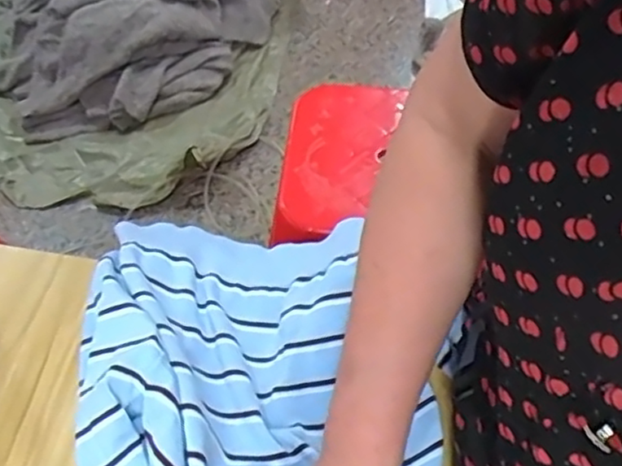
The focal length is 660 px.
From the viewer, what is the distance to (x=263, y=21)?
1.968m

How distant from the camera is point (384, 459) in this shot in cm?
33.5

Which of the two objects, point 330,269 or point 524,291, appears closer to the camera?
point 524,291

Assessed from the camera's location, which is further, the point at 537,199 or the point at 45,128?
the point at 45,128

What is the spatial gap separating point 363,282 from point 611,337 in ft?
0.490

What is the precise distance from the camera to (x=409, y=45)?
1.937m

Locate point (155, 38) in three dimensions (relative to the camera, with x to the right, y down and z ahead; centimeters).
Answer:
(-40.9, -51.0, 170.9)

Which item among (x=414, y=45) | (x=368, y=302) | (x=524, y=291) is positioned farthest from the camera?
(x=414, y=45)

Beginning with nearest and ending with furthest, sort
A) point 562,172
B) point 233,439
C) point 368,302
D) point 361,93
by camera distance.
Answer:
point 562,172 → point 368,302 → point 233,439 → point 361,93

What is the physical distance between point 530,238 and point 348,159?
78.0 cm

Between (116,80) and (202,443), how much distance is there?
1449 millimetres

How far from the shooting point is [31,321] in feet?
1.914

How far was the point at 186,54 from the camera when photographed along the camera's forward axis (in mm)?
1764

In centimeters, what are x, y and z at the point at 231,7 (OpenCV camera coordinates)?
(-22.7, -64.4, 186.5)

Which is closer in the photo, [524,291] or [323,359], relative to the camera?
[524,291]

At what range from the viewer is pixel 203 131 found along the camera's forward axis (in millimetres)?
1709

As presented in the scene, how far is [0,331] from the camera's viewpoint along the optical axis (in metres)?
0.575

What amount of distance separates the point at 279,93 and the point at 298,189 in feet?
2.870

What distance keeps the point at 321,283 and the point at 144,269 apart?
15.6cm

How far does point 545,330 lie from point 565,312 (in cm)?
1.6

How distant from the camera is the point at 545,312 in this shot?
24.0 cm

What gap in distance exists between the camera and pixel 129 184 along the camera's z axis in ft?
5.236

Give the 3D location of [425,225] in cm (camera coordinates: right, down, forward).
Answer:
(5.8, -0.4, 33.7)
